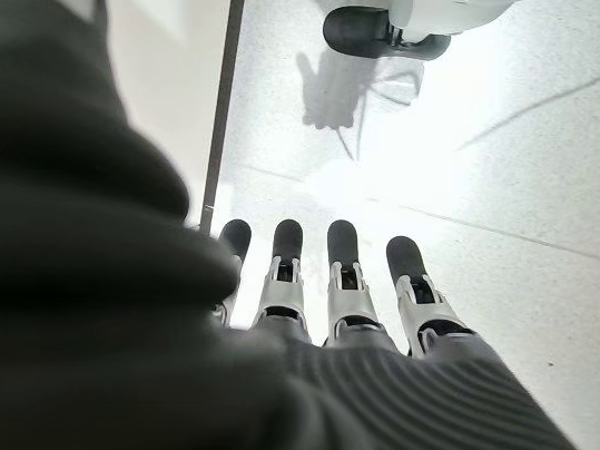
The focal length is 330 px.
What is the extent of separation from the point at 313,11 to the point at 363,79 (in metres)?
0.132

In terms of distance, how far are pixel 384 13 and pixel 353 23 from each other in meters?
0.044

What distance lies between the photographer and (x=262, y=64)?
550 mm

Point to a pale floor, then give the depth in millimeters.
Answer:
(533, 166), 517 millimeters

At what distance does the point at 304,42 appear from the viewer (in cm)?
53.4

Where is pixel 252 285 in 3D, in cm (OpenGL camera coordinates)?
(-9.5, -11.9, -64.6)

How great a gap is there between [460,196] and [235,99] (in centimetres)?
40.8

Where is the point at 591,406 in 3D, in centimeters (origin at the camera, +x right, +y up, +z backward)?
(48.7, -30.3, -56.9)

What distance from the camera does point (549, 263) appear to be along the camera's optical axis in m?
0.540

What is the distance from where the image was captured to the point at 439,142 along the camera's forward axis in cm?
53.4

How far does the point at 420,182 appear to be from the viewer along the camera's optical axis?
55.2 centimetres

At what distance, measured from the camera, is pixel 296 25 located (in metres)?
0.529

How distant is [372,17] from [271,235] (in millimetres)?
379

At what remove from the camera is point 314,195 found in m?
0.585

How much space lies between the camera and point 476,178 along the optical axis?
536 mm
